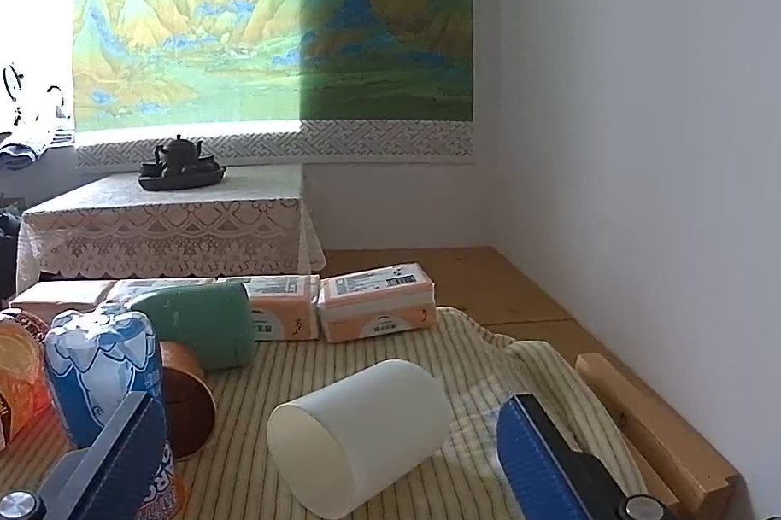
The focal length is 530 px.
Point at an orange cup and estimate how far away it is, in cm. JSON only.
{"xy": [187, 406], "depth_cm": 34.5}
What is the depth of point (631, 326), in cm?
104.7
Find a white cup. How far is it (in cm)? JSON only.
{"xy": [358, 435], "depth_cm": 27.0}
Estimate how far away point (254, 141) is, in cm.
180.8
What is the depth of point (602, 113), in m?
1.110
